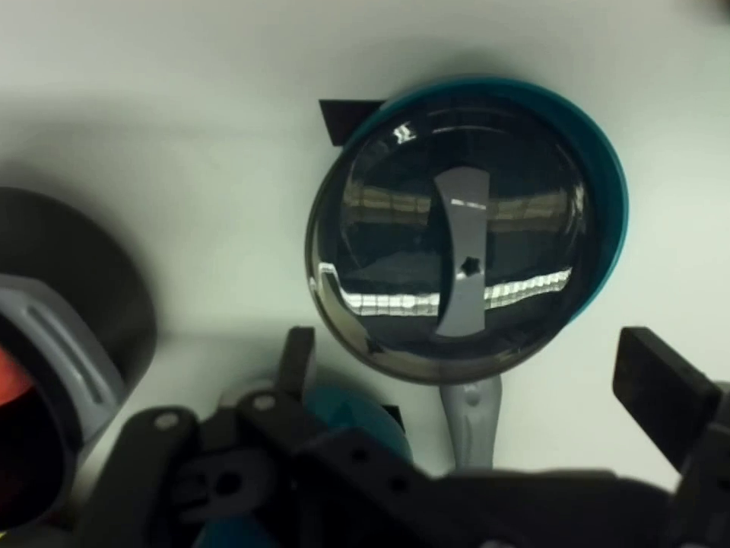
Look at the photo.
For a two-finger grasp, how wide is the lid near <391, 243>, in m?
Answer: roughly 0.12 m
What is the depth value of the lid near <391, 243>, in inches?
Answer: roughly 8 in
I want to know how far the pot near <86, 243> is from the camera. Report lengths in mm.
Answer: roughly 216 mm
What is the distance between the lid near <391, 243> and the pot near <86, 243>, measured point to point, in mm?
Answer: roughly 118 mm
